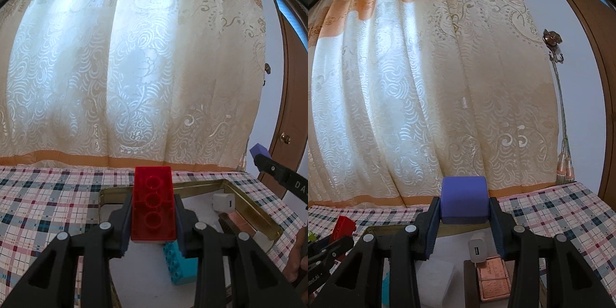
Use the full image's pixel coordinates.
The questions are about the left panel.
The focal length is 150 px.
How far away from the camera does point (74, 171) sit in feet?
1.033

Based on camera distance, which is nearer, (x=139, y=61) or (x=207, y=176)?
(x=139, y=61)

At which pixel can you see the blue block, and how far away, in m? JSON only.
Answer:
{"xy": [260, 151], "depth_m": 0.163}

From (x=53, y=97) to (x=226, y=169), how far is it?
1.897 feet

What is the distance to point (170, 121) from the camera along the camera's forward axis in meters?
0.356

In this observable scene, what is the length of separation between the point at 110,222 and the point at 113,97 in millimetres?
279

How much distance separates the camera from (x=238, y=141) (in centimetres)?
43.0

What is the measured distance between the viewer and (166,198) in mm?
110

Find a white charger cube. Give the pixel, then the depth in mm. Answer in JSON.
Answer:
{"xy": [224, 201], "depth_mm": 236}

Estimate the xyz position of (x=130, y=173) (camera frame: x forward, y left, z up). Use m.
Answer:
(0.364, 0.058, -0.048)

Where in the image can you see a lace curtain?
(121,95)

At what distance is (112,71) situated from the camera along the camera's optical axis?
0.267 m

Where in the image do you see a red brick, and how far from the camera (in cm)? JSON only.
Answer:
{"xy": [153, 203], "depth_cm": 10.8}

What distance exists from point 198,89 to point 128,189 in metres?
0.285

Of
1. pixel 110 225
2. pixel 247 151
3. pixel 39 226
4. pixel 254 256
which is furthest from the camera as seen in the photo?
pixel 247 151

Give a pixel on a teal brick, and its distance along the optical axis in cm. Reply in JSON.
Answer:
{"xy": [181, 265], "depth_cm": 12.5}

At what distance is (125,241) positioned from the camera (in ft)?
0.239

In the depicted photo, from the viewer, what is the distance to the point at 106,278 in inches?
1.64

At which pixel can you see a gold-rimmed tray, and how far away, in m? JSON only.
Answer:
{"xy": [250, 208], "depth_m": 0.245}

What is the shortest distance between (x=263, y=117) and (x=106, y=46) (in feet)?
2.169

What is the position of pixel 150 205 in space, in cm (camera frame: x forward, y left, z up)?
(10.6, 0.3, -3.9)

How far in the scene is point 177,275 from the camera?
117 millimetres

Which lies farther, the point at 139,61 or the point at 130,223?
the point at 139,61
